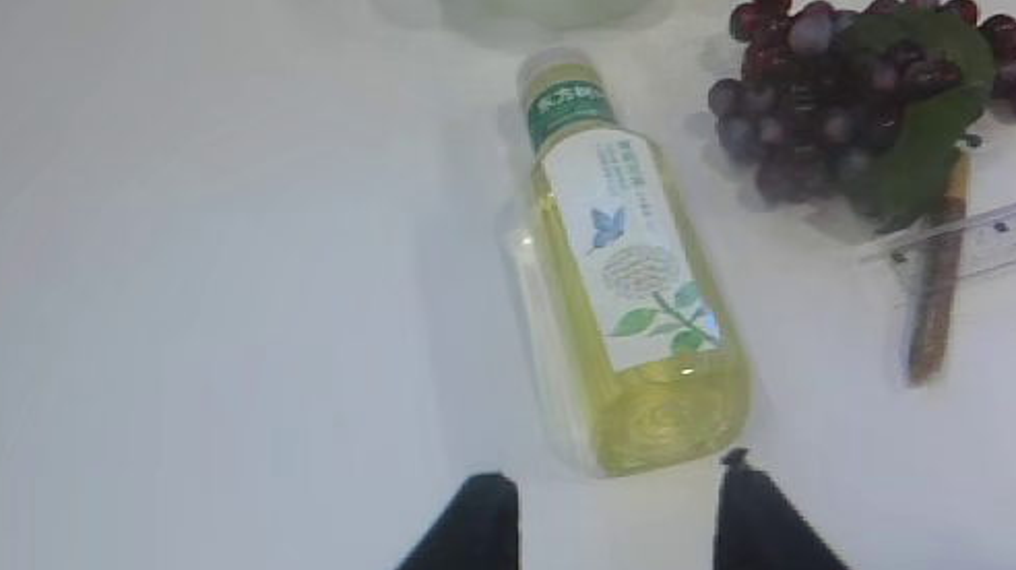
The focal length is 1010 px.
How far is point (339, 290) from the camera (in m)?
0.45
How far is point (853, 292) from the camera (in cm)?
44.4
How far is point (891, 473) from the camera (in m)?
0.39
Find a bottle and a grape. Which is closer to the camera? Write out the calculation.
Bottle: at (649, 331), depth ≈ 35.7 cm
Grape: at (727, 93), depth ≈ 47.6 cm
Compare the depths: 35.7 < 47.6
Closer: bottle
